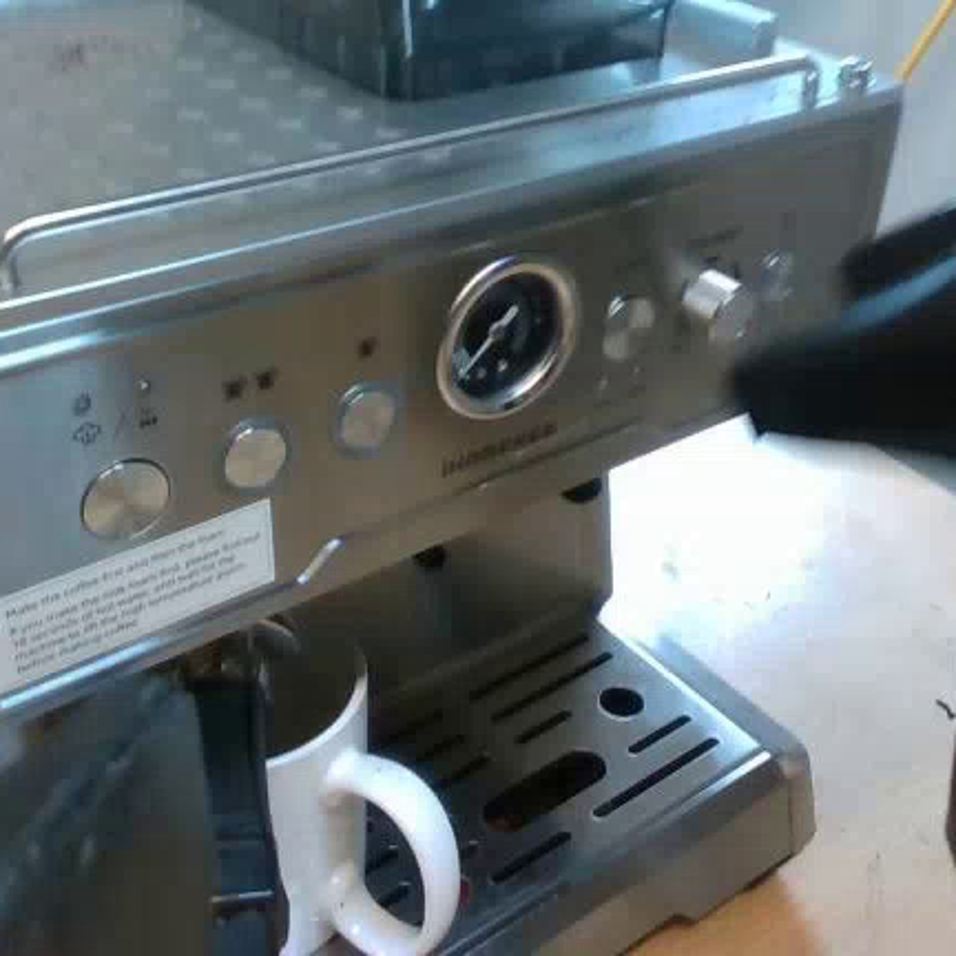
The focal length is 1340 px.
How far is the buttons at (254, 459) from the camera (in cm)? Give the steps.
Real span: about 1.6 cm
Edge pixels: (247, 490), (263, 426)
Span in pixels = sqrt((263 - 247)^2 + (490 - 426)^2) = 66 px
Depth = focal length * real span / span in pixels = 1340 * 1.6 / 66 = 32.5 cm
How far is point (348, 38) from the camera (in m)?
0.378
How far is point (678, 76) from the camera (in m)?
0.396
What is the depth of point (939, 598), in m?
0.723
